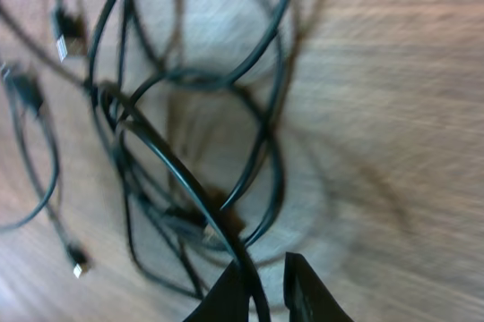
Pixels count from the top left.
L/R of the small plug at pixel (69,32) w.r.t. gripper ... Left.
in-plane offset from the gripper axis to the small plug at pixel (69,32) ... Left 13.2 cm, then up 6.9 cm.
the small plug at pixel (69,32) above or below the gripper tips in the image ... Above.
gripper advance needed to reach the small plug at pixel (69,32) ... 13.3 cm.
